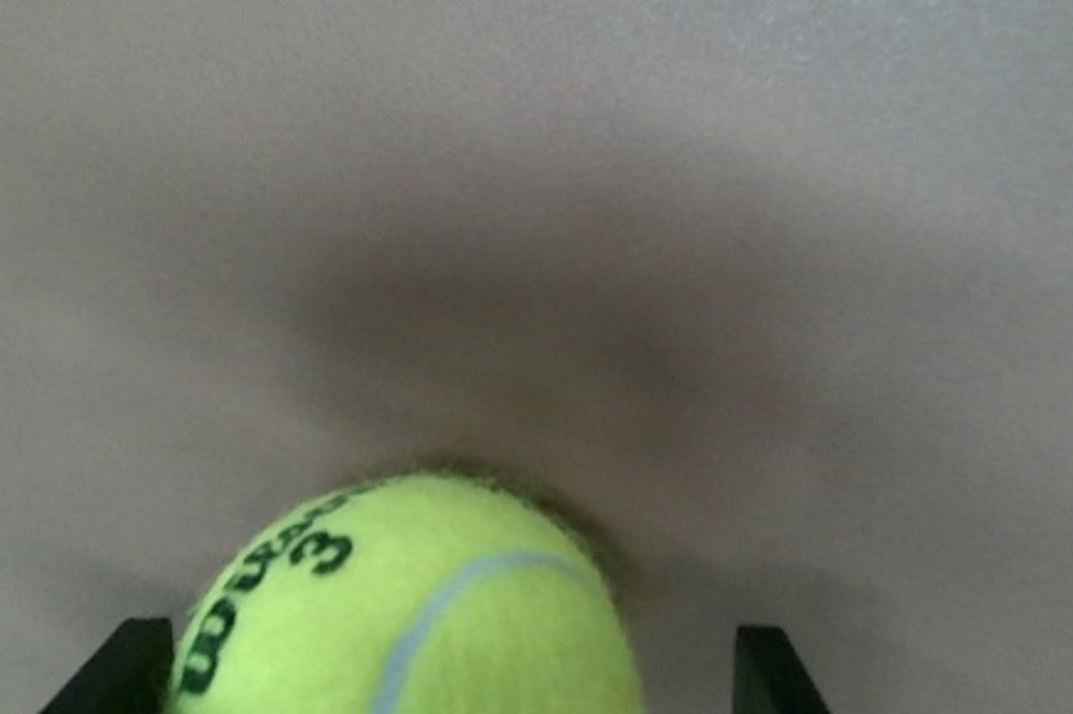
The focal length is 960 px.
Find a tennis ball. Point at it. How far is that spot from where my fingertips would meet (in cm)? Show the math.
Where the fingertips would meet: at (462, 648), depth ~ 16.4 cm
Tennis ball: at (407, 705), depth ~ 11.6 cm
Ahead = object depth - fingertip depth = 11.6 - 16.4 = -4.8 cm
Right of the fingertips ~ -0.4 cm
Down from the fingertips ~ -1.1 cm
Straight-line distance = sqrt(ahead**2 + right**2 + down**2) = sqrt((-4.8)**2 + (-0.4)**2 + (-1.1)**2) = 4.9 cm
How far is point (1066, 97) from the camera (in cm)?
13.7
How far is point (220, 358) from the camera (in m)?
0.162
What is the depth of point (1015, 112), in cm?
13.8
